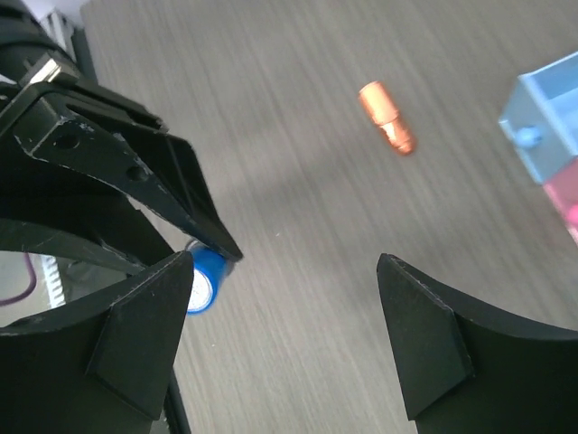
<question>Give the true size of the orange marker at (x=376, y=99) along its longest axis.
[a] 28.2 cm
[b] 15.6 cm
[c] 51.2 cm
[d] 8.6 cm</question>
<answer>d</answer>
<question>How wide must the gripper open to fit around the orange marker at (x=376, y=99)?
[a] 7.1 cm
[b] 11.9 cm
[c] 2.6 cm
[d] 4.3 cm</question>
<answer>c</answer>
